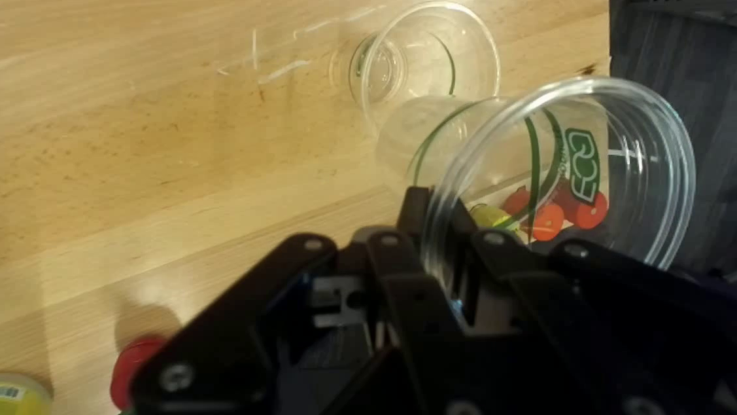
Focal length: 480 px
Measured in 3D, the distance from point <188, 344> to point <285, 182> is 0.31 m.
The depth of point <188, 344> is 0.09 m.
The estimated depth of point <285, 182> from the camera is 0.39 m.
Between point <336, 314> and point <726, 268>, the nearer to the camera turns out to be point <336, 314>.
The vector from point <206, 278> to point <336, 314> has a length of 0.30 m.
